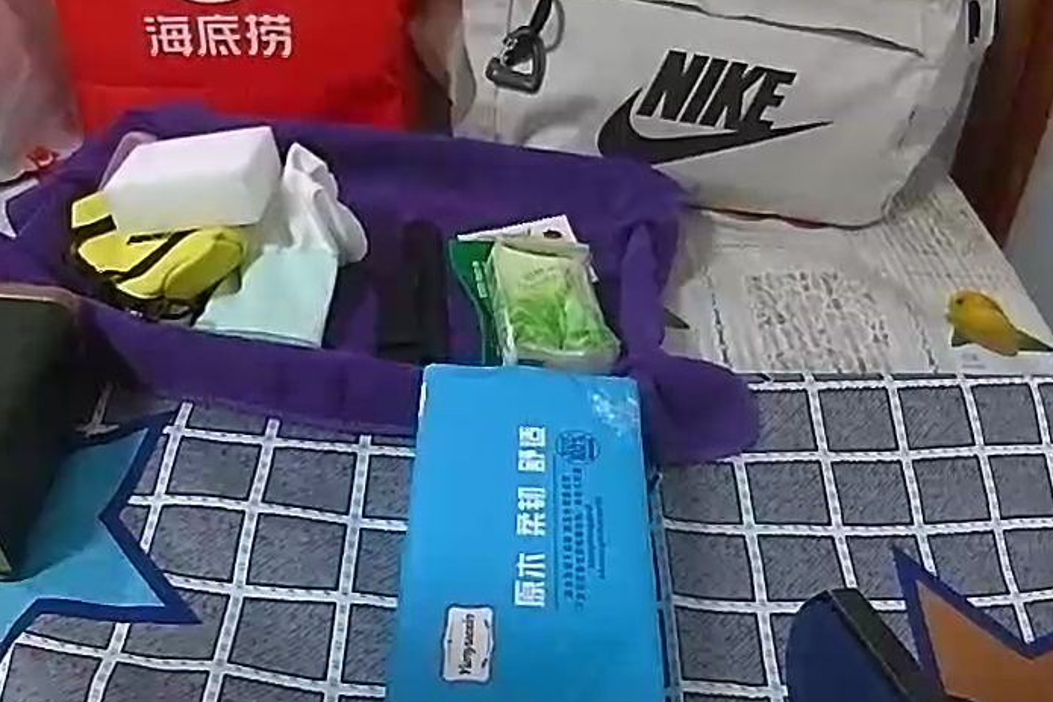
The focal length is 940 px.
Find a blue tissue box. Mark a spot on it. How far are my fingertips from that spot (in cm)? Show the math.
Where the fingertips would meet: pixel (400, 581), depth ≈ 12.9 cm
Blue tissue box: pixel (534, 552), depth ≈ 30.2 cm
Ahead = object depth − fingertip depth = 30.2 − 12.9 = 17.3 cm
Right of the fingertips ≈ 4.6 cm
Down from the fingertips ≈ 4.0 cm
Distance = √(ahead² + right² + down²) = √(17.3² + 4.6² + 4.0²) = 18.3 cm
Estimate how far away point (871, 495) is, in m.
0.38
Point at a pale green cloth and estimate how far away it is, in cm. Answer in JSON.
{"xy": [284, 285], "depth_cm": 46.7}
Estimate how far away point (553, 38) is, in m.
0.53
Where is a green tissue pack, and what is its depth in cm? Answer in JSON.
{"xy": [544, 300], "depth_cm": 43.1}
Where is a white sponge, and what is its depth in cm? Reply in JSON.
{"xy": [188, 176], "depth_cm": 45.7}
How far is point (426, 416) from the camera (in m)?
0.36
